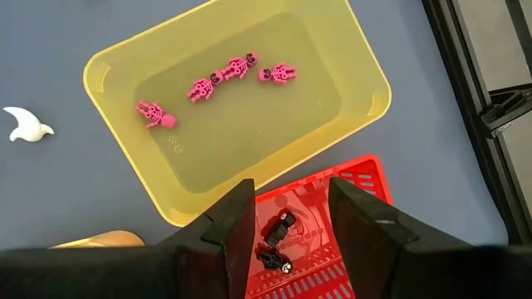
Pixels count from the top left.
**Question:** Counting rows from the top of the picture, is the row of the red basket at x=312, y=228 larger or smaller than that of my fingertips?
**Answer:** larger

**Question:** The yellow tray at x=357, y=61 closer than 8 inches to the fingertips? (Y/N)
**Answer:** Y

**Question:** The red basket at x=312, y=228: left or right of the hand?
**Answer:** right

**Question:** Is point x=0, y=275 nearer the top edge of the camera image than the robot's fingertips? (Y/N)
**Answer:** N

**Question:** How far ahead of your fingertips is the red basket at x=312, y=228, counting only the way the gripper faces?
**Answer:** 12.0 centimeters

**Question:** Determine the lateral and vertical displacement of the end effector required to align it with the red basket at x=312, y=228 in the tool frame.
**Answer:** 3.5 centimeters right / 10.7 centimeters down

